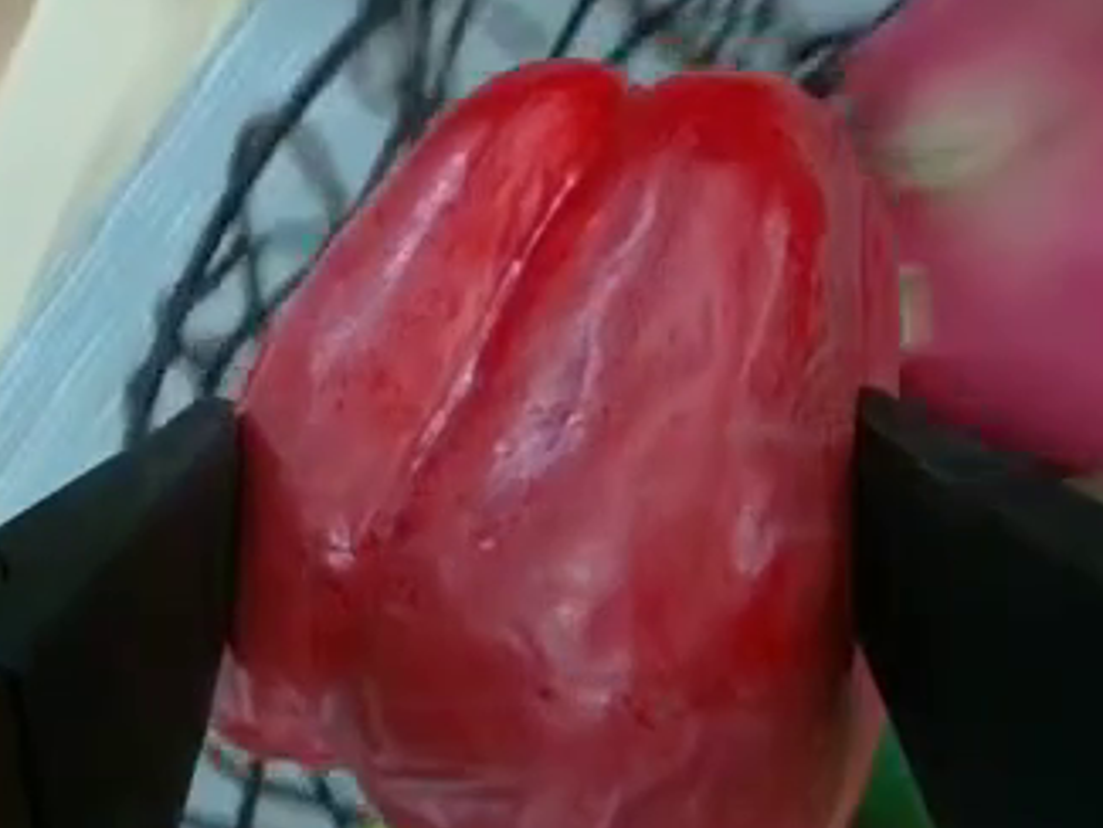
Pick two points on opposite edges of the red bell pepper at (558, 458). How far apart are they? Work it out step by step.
Real span ≈ 5.3 cm
Edge pixels: (249, 458), (850, 458)
Span in the image = 850 − 249 = 601 px
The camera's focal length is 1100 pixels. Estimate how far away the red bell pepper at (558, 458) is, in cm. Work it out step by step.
Depth = focal length × real span / span in the image = 1100 × 5.3 / 601 = 9.7 cm
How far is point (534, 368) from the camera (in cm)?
9.5
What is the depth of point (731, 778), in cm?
8.8
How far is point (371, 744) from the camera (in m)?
0.092
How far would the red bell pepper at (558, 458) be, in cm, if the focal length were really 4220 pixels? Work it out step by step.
Depth = focal length × real span / span in the image = 4220 × 5.3 / 601 = 37.2 cm
